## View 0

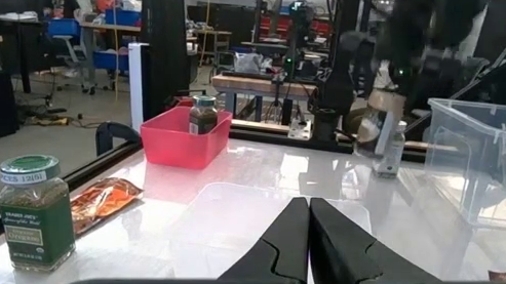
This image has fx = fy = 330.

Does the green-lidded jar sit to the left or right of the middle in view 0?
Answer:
Left
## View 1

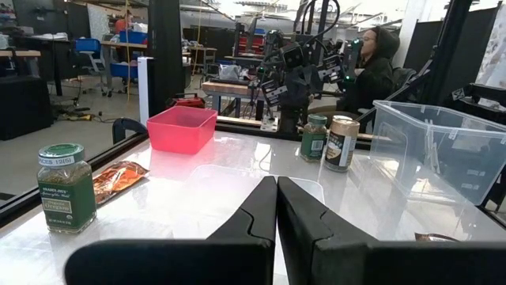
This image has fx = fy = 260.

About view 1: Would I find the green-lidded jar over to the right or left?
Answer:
Left
